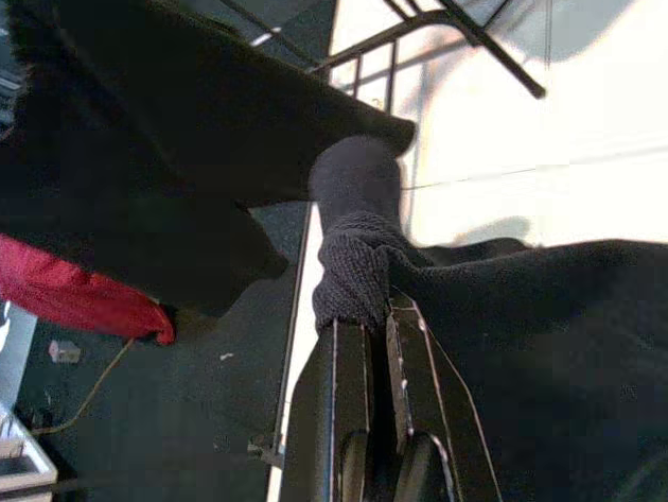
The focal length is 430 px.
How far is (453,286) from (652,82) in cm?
87.1

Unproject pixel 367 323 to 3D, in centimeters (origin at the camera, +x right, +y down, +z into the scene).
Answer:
(0.6, 1.3, 8.1)

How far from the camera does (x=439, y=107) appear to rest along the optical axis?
3.413ft

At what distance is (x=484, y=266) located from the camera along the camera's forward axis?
11.8 centimetres

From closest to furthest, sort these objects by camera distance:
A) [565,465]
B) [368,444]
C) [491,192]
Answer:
[368,444] < [565,465] < [491,192]

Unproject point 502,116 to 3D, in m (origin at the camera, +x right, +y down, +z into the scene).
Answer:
(0.359, -0.288, 0.921)

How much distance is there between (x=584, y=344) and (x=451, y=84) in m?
1.033

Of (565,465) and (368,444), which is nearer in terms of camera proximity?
(368,444)

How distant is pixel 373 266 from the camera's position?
8.9cm

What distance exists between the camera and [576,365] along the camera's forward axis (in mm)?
120

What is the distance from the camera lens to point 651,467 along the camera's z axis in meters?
0.107

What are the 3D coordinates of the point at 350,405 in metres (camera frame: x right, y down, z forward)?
(0.002, 0.023, 0.065)

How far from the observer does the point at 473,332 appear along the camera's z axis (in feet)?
0.380

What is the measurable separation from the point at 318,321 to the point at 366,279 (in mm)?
12

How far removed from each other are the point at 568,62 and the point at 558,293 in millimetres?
920

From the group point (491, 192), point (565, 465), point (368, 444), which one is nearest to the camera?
point (368, 444)

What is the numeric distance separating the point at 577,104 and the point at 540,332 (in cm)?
86.3

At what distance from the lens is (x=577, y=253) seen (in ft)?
0.420

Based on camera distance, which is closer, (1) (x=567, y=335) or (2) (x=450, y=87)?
(1) (x=567, y=335)

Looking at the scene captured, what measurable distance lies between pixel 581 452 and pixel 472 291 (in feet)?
0.159

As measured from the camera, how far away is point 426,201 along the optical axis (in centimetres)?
99.1

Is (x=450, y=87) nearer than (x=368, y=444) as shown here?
No

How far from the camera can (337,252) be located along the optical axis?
9.3 centimetres
